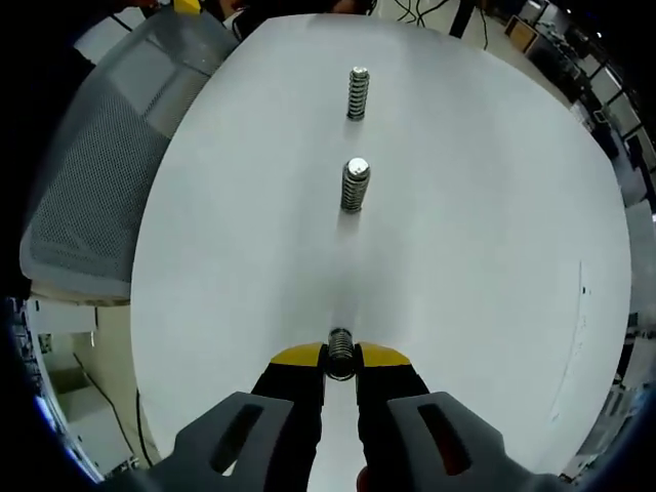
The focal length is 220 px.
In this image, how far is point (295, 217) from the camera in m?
0.16

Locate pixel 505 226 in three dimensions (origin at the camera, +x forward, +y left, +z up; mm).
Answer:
(162, -164, 24)

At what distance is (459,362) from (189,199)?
11.13 inches

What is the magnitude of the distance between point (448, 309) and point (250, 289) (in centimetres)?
15.5

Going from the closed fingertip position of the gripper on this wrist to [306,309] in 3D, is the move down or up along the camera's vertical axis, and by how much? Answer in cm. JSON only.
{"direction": "up", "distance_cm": 2.0}

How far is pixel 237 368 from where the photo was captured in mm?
144

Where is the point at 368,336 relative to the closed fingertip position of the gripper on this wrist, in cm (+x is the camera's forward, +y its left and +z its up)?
(2.3, -2.0, -0.1)

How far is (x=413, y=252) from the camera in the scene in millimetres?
158

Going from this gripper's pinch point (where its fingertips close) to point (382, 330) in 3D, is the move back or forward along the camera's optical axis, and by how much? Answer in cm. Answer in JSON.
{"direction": "forward", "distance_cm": 2.4}

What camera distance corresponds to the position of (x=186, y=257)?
6.23 inches

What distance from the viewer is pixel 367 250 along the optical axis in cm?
15.9

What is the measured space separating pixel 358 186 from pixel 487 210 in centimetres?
13.7

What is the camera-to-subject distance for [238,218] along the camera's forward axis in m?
0.16

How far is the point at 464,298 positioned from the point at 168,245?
26.7cm

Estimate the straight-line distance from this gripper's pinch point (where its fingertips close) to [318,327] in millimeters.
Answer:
31

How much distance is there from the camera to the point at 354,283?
15.5cm

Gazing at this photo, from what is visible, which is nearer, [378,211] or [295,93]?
[378,211]

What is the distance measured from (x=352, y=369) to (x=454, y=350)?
10.2cm

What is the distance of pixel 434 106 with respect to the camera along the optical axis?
184mm

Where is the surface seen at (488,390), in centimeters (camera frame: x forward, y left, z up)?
(13.8, -14.7, -13.4)

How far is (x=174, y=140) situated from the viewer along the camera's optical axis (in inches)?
7.09

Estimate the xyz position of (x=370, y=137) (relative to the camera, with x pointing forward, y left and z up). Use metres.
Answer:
(0.175, -0.031, 0.101)

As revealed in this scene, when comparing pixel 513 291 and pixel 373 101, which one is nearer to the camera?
pixel 513 291

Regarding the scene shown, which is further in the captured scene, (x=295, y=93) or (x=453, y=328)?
(x=295, y=93)

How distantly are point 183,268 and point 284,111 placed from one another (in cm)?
17.7
